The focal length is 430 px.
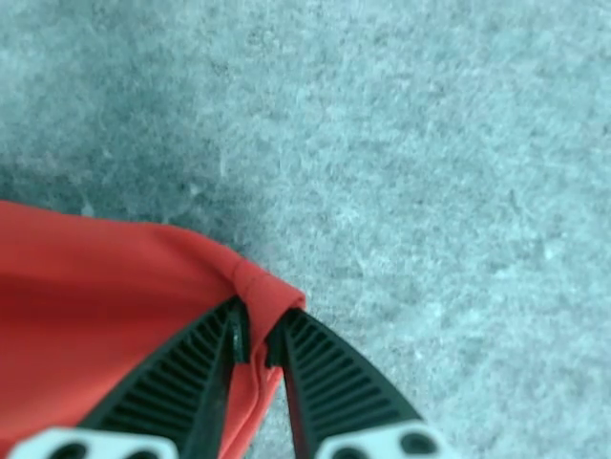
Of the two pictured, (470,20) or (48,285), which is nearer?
(48,285)

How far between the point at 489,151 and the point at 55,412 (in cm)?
17.1

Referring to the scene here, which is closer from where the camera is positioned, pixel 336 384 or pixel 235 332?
pixel 336 384

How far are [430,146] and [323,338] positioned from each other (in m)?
0.090

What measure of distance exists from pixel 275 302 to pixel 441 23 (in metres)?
0.124

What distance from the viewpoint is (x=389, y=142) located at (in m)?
0.163

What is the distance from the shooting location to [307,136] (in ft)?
0.535

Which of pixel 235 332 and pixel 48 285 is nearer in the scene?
pixel 235 332

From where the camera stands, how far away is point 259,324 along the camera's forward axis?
0.120m

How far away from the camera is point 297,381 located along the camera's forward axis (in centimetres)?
9.4

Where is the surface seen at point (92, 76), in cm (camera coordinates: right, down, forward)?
(-8.4, -5.9, 16.6)

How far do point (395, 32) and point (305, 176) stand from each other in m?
0.066

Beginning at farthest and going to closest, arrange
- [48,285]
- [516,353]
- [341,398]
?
[516,353]
[48,285]
[341,398]

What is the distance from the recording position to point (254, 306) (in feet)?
0.403

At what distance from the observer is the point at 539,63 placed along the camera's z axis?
0.164m

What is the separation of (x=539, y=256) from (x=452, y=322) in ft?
0.133

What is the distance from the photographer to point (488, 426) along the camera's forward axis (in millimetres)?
155

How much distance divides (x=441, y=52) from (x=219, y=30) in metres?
0.086

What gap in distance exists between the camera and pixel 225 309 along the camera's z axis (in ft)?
0.397

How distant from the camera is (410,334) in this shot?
0.157 m

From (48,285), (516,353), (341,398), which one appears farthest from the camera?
(516,353)

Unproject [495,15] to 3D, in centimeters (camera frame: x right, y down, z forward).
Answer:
(7.0, -8.2, 16.6)

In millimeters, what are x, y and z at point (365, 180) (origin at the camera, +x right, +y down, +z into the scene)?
(20, -19, 161)
